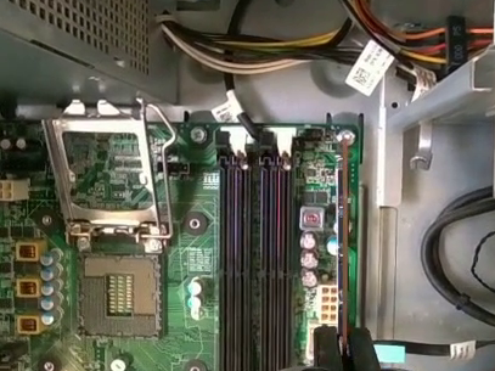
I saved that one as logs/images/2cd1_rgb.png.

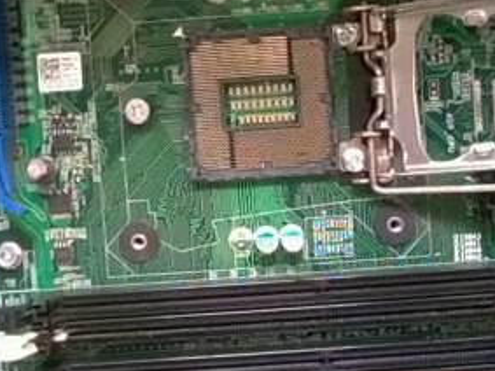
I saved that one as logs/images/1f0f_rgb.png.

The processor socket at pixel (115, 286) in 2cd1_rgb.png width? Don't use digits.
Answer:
four centimetres
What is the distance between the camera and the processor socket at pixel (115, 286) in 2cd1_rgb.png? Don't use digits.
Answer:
twenty-four centimetres
